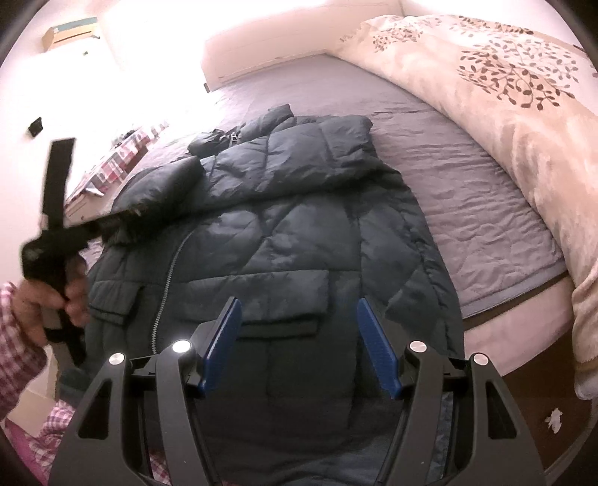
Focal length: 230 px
### What distance separates point 164,208 from the camera? Answer in millimeters. Digits only.
282

### how about point 390,338, is it farther than 200 mm from the camera
Answer yes or no.
No.

### What is the distance between the camera and point 373,262? Answer in millimeters. Digits only.
192

### At what distance from the camera does point 358,200 appear? Answer in millimeters. Digits only.
250

### How far does the camera sit from point 163,207? Answer in millimeters. Digits only.
279

### How far does point 163,207 sit from point 257,122? Answer in millimeters. Digits only.
284

